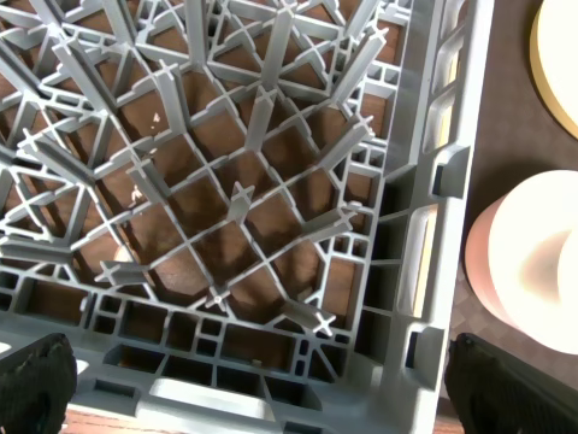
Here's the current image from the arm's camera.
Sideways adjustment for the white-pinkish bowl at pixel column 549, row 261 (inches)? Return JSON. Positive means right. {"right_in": 6.4}
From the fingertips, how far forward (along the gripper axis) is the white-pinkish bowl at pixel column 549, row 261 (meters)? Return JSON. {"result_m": 0.111}
